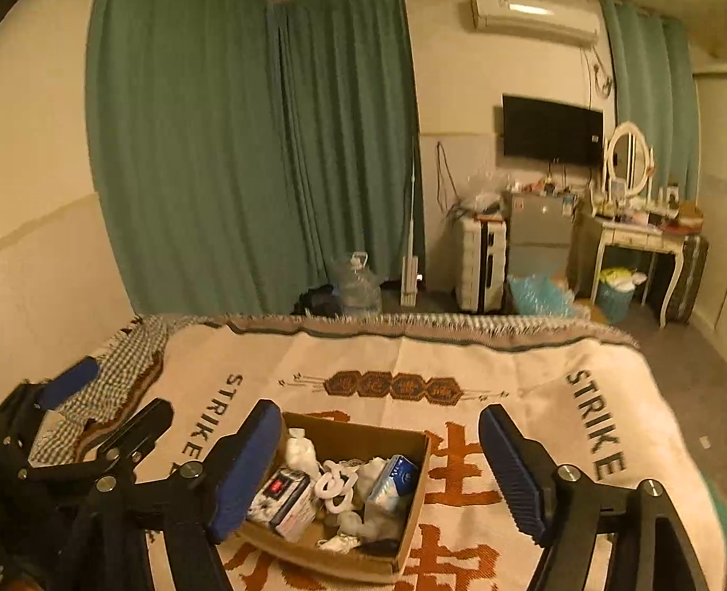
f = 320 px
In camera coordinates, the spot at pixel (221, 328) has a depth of 0.795 metres.
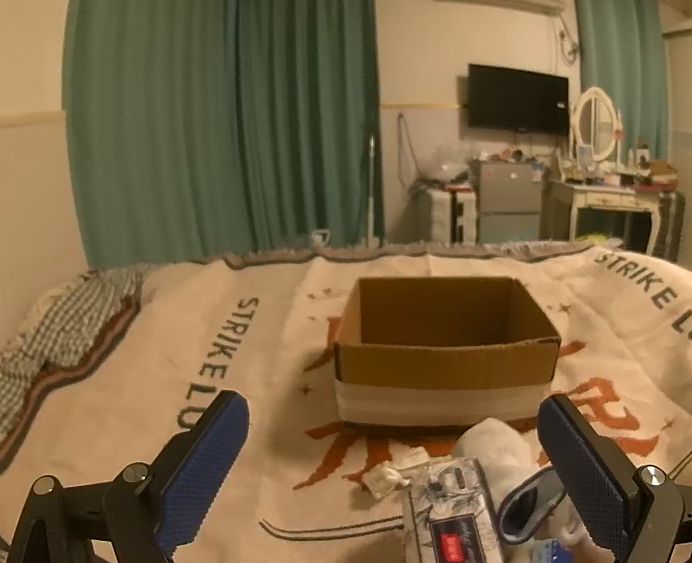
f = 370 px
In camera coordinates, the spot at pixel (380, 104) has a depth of 2.124 metres.
